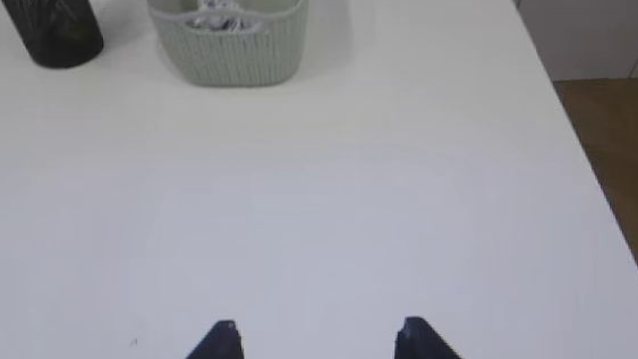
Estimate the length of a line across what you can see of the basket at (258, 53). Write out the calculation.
Real size ≈ 13.6 cm
Edge pixels: (156, 27), (304, 27)
Size in the image = 304 - 156 = 148 px
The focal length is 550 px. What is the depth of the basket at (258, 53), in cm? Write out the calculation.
Distance from the camera = focal length · real size / size in the image = 550 · 13.6 / 148 = 50.5 cm
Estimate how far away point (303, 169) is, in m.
0.508
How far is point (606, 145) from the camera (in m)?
1.459
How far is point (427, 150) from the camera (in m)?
0.523
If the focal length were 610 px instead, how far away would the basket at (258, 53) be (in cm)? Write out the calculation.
Distance from the camera = focal length · real size / size in the image = 610 · 13.6 / 148 = 56.1 cm
